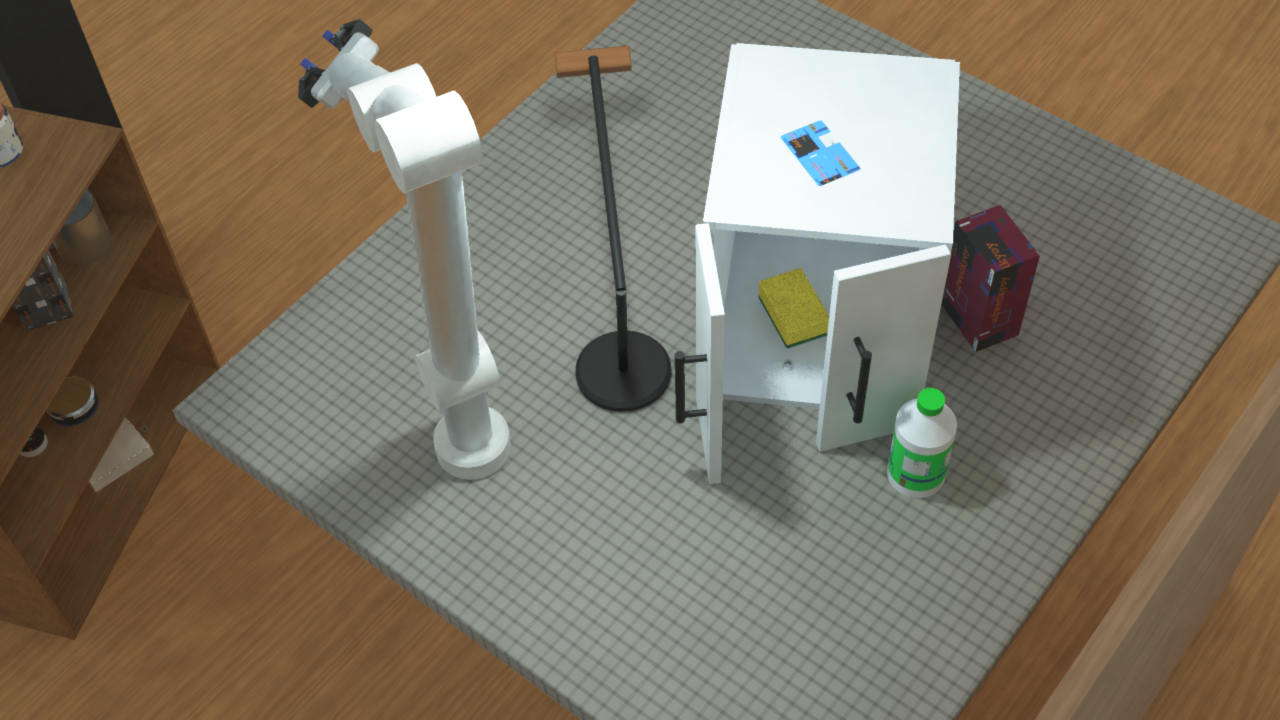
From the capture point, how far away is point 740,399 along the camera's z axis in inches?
77.74

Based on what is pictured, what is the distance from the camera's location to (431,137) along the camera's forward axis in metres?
1.399

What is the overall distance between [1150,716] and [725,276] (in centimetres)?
115.3

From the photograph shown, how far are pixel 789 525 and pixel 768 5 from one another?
89.7 centimetres

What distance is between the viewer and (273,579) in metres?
2.794

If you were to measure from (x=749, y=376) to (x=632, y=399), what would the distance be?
0.149 metres

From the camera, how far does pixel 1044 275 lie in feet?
6.825

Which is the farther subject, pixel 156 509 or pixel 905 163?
pixel 156 509

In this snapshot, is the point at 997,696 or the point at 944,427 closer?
the point at 944,427

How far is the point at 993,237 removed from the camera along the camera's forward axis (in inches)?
75.40

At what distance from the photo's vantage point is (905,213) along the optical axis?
5.625 ft

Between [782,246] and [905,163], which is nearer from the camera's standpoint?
[905,163]

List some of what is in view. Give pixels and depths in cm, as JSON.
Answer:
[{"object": "box", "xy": [989, 277], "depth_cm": 189.9}, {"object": "card", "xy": [820, 153], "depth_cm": 176.9}]

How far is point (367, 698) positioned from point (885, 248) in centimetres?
118.6

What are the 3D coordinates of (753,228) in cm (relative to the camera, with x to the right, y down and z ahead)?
(12.1, -14.1, 171.4)

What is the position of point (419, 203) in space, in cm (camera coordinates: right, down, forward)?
(-20.3, -14.4, 147.6)

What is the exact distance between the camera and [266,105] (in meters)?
3.486

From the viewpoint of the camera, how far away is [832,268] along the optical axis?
2.083 meters
